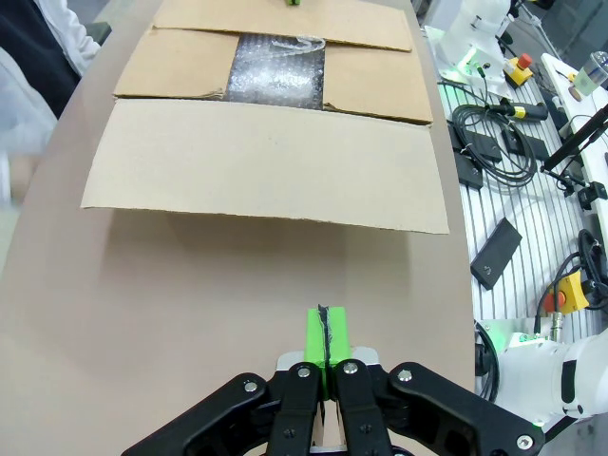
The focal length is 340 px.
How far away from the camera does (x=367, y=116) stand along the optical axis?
0.352 meters

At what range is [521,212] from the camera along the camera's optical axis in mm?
642

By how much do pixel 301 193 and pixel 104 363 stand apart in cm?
27.1

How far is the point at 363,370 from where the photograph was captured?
11.0 centimetres

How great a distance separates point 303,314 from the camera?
364 millimetres

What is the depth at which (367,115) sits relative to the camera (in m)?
0.351

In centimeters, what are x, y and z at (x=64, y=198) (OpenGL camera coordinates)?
(-30.8, 5.7, -35.2)

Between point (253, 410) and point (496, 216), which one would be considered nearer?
point (253, 410)

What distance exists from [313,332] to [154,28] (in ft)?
1.364

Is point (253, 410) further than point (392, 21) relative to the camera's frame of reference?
No

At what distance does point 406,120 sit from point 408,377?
0.321 m

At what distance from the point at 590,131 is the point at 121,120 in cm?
73.4

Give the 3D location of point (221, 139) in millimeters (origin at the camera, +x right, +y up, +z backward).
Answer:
(-82, 98, -305)

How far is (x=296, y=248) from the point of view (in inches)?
15.30

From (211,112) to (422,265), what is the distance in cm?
30.1

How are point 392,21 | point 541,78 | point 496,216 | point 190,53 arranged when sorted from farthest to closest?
point 541,78, point 496,216, point 392,21, point 190,53

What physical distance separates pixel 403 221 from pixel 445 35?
2.389 ft

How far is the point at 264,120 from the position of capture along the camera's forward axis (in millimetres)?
320

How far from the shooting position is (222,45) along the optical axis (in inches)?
13.81

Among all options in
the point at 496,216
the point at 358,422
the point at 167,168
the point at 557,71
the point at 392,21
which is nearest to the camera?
the point at 358,422

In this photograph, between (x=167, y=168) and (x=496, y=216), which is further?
(x=496, y=216)

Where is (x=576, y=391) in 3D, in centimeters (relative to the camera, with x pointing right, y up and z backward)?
(35.4, -19.7, -32.5)

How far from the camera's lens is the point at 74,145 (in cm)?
37.7
